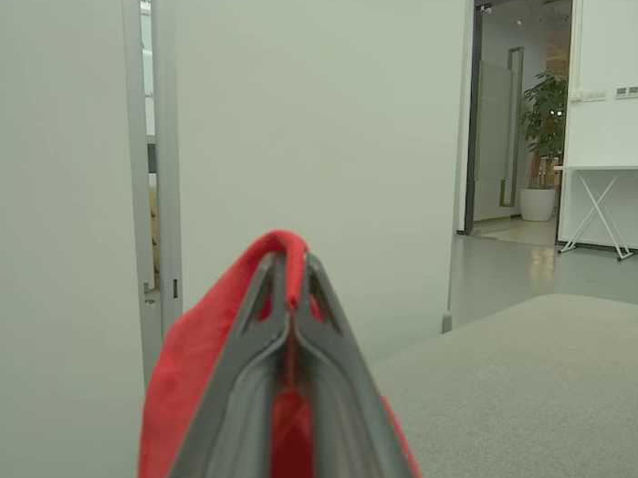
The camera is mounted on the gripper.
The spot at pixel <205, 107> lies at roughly 792 millimeters from the camera.
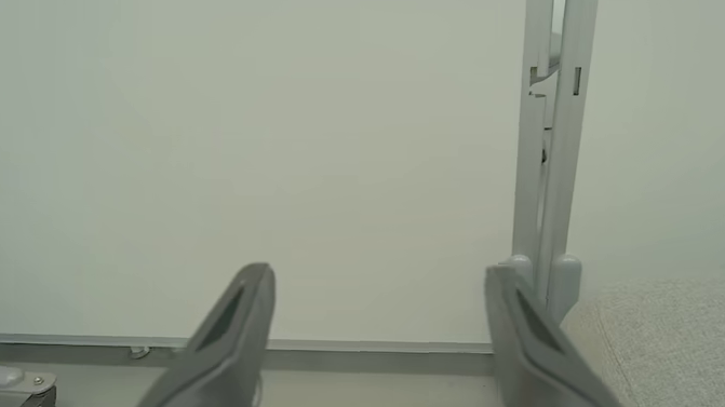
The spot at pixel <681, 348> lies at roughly 380 millimeters from the camera.
